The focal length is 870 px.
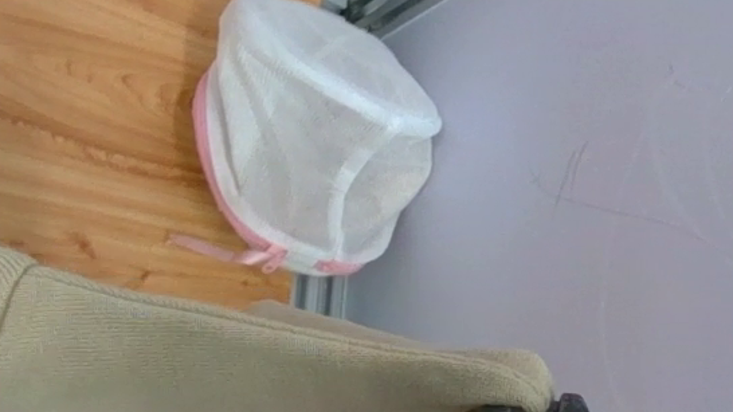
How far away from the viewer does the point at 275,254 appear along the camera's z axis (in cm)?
58.1

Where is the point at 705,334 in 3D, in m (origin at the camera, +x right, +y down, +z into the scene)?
(0.169, 0.064, 0.409)

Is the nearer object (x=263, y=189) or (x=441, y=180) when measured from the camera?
(x=263, y=189)

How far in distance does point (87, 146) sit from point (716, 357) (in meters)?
0.399

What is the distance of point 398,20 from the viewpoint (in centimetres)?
73.2

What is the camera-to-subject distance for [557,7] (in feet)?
1.895

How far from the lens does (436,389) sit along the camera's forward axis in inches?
5.32

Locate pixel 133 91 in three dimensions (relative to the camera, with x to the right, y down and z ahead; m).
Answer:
(-0.145, -0.071, 0.604)

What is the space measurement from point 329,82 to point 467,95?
0.391 feet

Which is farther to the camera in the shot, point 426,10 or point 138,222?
point 426,10

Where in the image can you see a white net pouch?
(314, 132)

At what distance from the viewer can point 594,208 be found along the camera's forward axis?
0.500 m

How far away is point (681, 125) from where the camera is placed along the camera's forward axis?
459 millimetres

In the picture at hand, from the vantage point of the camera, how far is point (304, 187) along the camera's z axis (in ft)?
1.921

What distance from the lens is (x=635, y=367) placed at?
442 mm

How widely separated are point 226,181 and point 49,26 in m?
0.141

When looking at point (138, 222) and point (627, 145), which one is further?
point (138, 222)

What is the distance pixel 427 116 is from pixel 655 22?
173 millimetres
